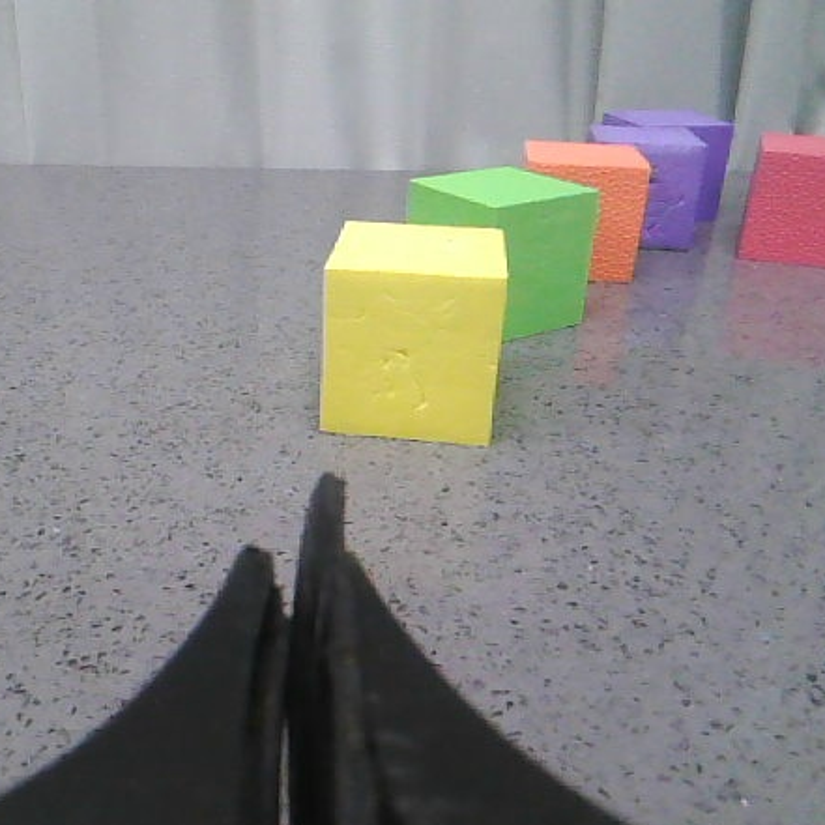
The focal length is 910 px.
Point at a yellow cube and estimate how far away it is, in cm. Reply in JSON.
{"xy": [414, 290], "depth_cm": 30.0}
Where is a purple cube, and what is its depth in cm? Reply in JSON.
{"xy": [676, 154], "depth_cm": 51.2}
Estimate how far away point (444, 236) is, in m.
0.336
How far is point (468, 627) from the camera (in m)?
0.234
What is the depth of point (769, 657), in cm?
22.6
